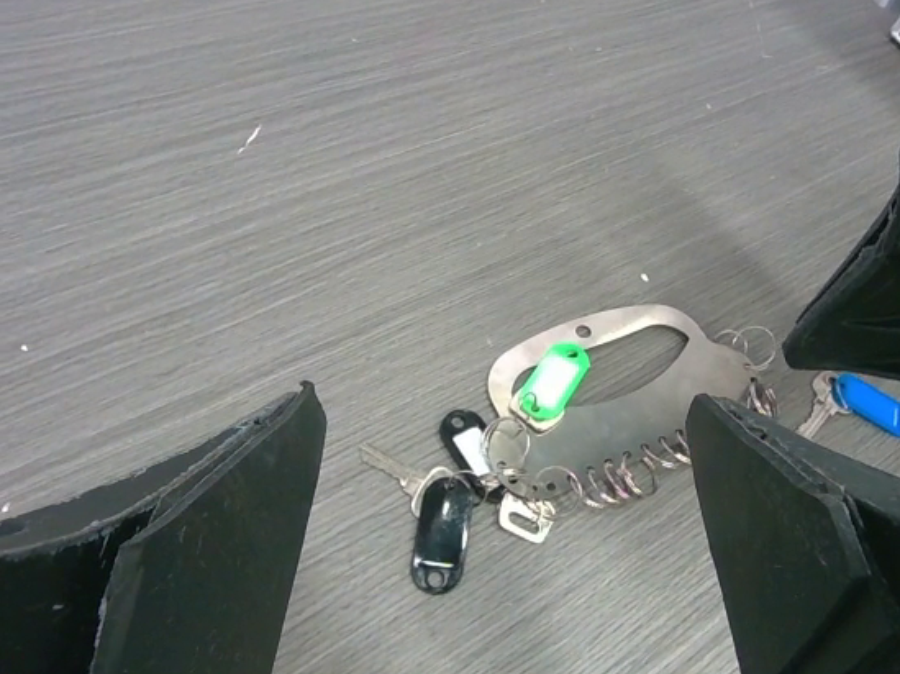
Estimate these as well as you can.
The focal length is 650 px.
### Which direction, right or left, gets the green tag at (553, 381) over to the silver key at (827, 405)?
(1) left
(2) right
(2) right

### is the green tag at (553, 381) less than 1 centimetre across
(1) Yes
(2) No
(2) No

